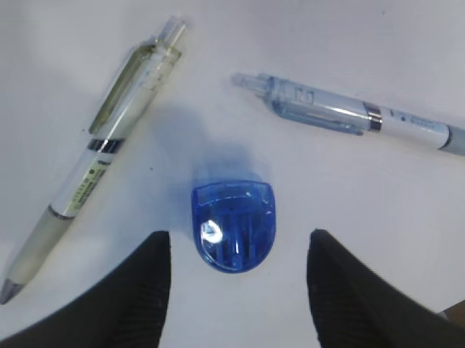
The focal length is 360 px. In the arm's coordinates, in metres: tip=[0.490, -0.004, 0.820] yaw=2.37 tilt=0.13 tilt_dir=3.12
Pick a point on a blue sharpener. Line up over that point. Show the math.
Blue sharpener: at (232, 225)
Going straight down, the gripper lands at: (231, 215)
Error right in the image: about 0.001 m
Error up in the image: about -0.005 m
Image right, in the arm's axes = (cos(yaw), sin(yaw)) = (cos(2.37), sin(2.37)) = (-0.717, 0.697)
Image up, in the arm's axes = (-sin(yaw), cos(yaw)) = (-0.697, -0.717)
Move = error right * image right + error up * image up = 0.001 * (-0.717, 0.697) + (-0.005) * (-0.697, -0.717) = (0.003, 0.004) m
Goal = tip + move = (0.490, -0.004) + (0.003, 0.004) = (0.493, 0.000) m
Length of the move = sqrt(0.003^2 + 0.004^2) = 0.005 m
Lined up before moving (within 0.02 m)? 0.005 < 0.02, so yes
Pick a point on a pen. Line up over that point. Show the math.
Pen: at (95, 161)
Going straight down, the gripper lands at: (231, 215)
Error right in the image: about -0.055 m
Error up in the image: about 0.023 m
Image right, in the arm's axes = (cos(yaw), sin(yaw)) = (cos(2.37), sin(2.37)) = (-0.717, 0.697)
Image up, in the arm's axes = (-sin(yaw), cos(yaw)) = (-0.697, -0.717)
Move = error right * image right + error up * image up = -0.055 * (-0.717, 0.697) + 0.023 * (-0.697, -0.717) = (0.023, -0.055) m
Goal = tip + move = (0.490, -0.004) + (0.023, -0.055) = (0.513, -0.059) m
Length of the move = sqrt(0.023^2 + (-0.055)^2) = 0.060 m
Lined up before moving (within 0.02 m)? 0.060 >= 0.02, so no
